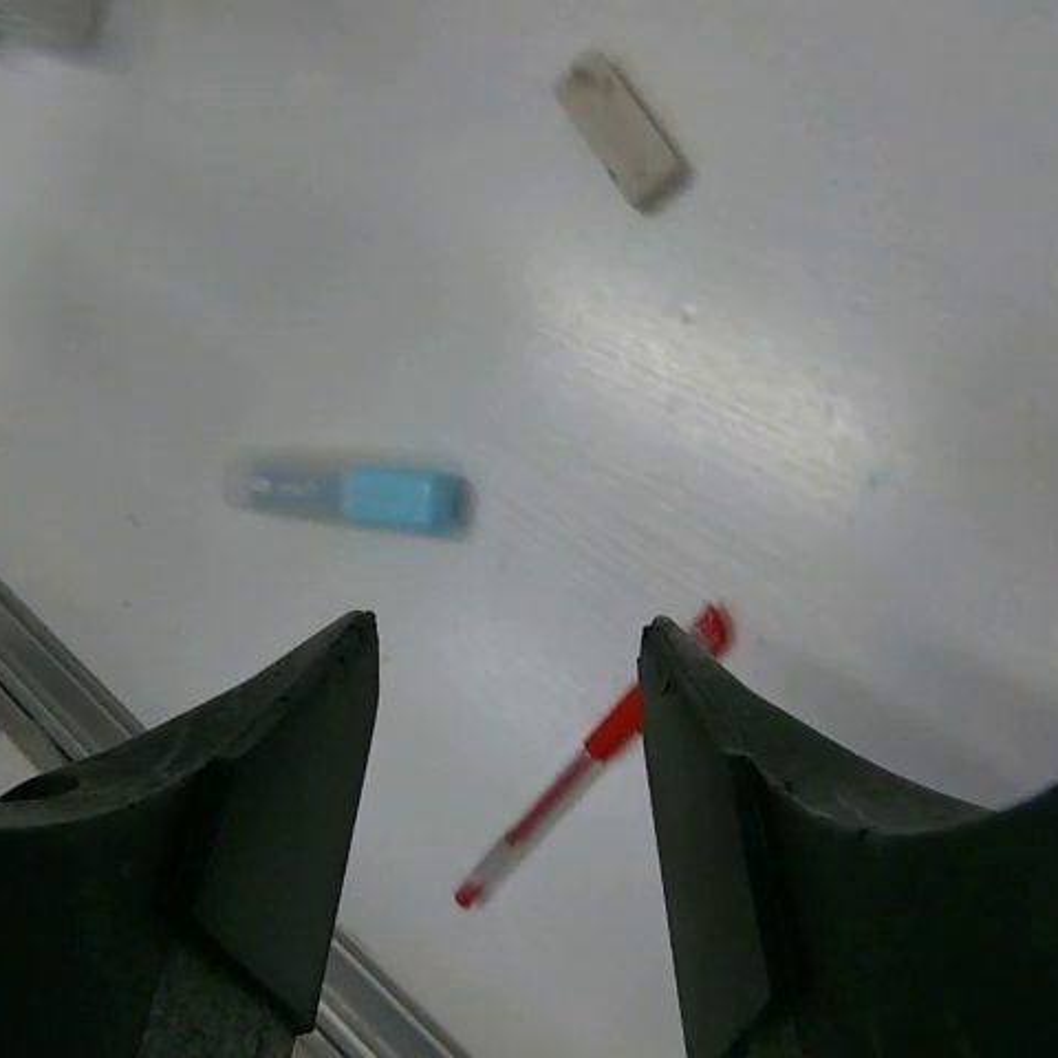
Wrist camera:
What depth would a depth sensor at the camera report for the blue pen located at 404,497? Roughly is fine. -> Somewhere near 32 cm.
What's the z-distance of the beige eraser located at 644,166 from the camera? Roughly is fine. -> Maybe 28 cm.
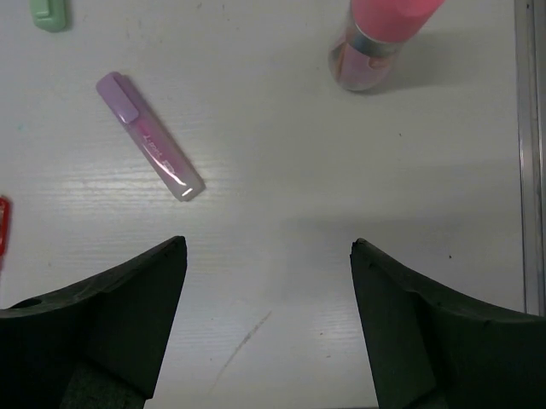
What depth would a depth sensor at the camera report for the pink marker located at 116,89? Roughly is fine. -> Somewhere near 26 cm.
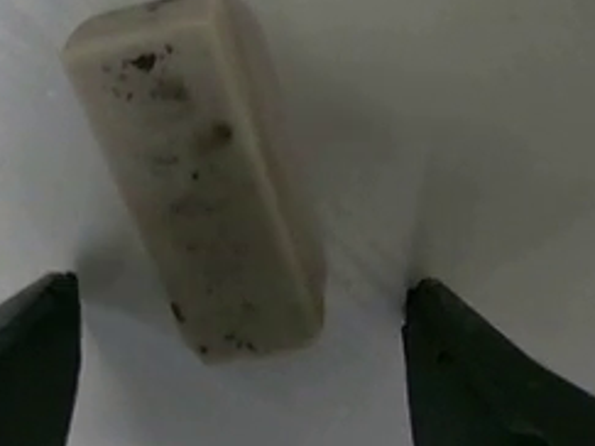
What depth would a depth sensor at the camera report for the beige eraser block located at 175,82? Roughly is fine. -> Somewhere near 12 cm.
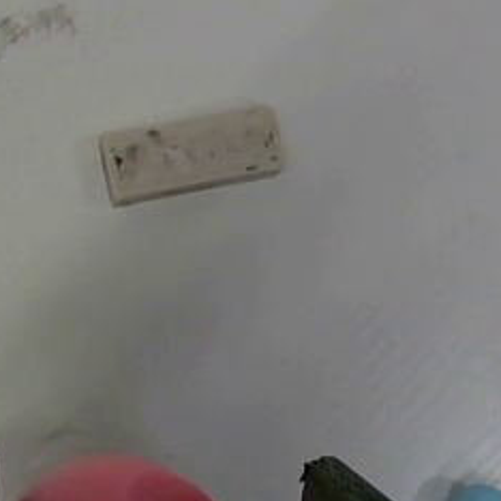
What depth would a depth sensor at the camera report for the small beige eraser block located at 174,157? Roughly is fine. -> Somewhere near 25 cm.
